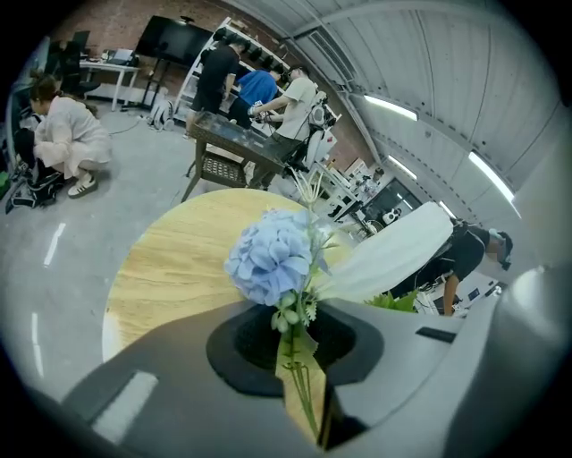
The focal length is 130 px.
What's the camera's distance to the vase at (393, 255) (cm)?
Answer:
13.7 cm.
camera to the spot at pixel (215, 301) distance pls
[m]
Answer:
0.117 m.
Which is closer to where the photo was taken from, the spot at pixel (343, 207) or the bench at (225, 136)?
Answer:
The bench at (225, 136).
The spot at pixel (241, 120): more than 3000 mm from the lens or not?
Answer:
No.
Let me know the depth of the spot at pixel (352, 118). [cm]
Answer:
325.1 cm.
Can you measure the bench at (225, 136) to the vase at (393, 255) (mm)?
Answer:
887 mm.
